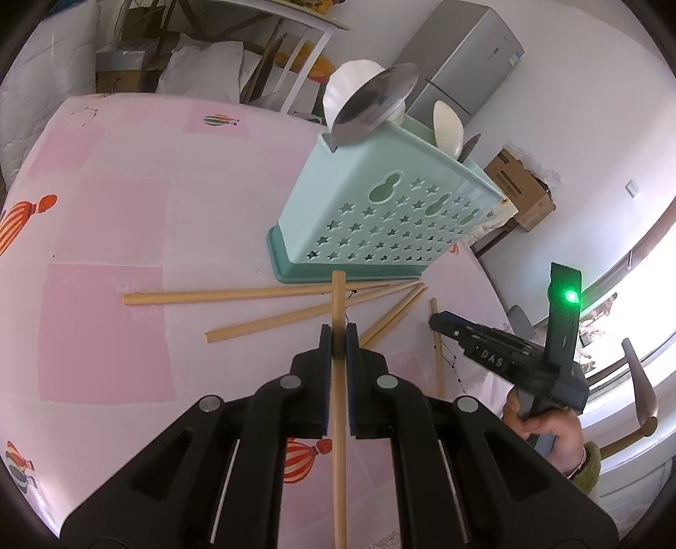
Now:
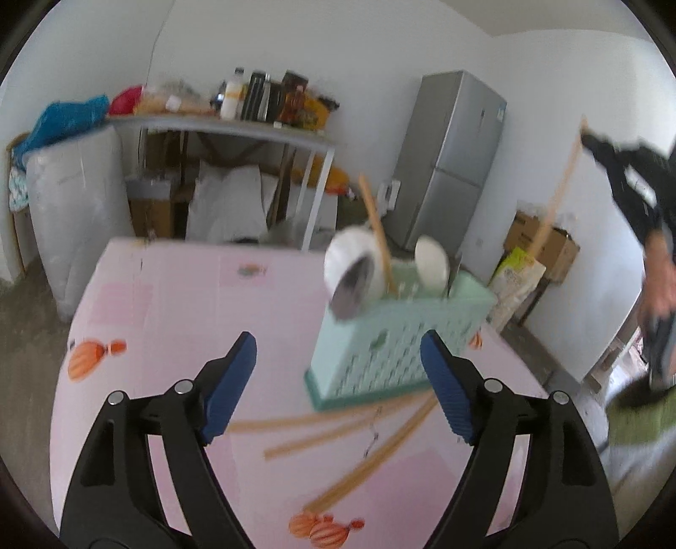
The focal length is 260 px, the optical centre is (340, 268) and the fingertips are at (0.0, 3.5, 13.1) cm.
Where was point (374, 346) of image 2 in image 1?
[375, 197]
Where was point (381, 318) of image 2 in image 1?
[396, 155]
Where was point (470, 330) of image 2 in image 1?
[470, 223]
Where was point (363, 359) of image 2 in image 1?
[356, 213]
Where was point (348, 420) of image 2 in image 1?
[317, 299]
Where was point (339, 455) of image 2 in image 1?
[301, 343]
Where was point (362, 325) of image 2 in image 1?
[372, 157]
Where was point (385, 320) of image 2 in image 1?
[402, 158]
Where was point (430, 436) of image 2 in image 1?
[410, 336]
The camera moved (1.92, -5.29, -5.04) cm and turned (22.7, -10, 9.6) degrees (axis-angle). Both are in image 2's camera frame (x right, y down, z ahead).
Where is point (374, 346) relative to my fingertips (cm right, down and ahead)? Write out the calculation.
In image 1: (375, 197)
Lens distortion: too large to triangulate
Estimated depth ≈ 21.1 cm
Right of the camera ≈ 2.9 cm
Down from the camera ≈ 6.6 cm
Offset = (right, down, depth) - fingertips = (2.9, 6.6, 21.1) - (0.0, 3.5, 13.1) = (2.9, 3.1, 8.0) cm
Is that point where the fingertips would close? no
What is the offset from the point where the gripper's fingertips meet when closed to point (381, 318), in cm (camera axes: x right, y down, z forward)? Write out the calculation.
In image 1: (396, 155)
Lens distortion: too large to triangulate
Estimated depth ≈ 19.2 cm
Right of the camera = (x - centre x) × depth / focal length = (381 - 340) × 19.2 / 260 = 3.0 cm
Down from the camera = (y - centre y) × depth / focal length = (318 - 268) × 19.2 / 260 = 3.7 cm
Offset = (right, down, depth) - fingertips = (3.0, 3.7, 19.2) - (0.0, 3.5, 13.1) = (3.0, 0.2, 6.1) cm
Is that point where the fingertips would close? no
